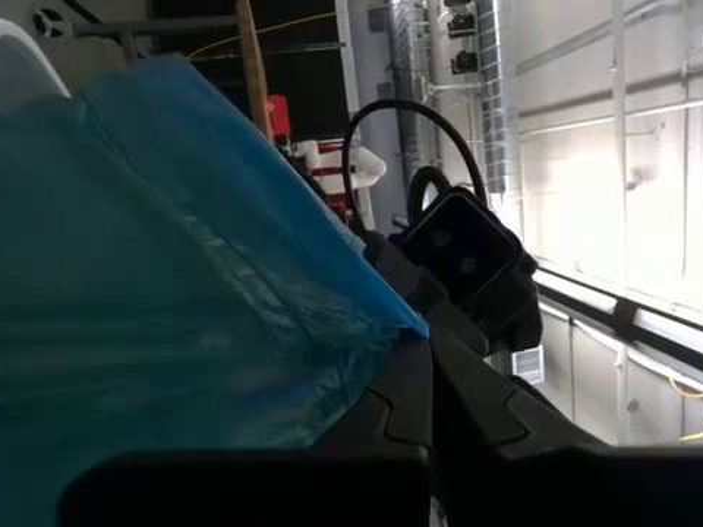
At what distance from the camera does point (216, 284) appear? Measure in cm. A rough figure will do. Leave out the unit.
13
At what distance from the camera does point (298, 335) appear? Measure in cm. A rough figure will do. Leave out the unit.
12
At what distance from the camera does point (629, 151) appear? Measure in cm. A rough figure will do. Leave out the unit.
283
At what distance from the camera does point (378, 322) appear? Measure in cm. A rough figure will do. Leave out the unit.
12
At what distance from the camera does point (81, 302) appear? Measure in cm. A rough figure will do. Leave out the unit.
13
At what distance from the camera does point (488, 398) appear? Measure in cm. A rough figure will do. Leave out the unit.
7
